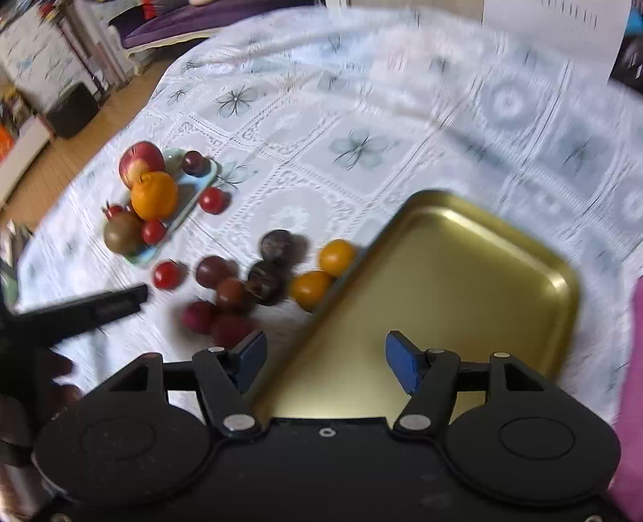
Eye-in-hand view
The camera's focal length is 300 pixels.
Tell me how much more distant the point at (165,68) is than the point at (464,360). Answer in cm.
136.9 cm
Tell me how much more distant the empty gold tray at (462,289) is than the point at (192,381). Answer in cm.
19.3 cm
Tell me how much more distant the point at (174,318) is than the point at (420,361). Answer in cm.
20.5 cm
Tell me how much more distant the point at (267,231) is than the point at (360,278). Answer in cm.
4.9 cm
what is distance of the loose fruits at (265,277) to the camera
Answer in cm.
28.1 cm
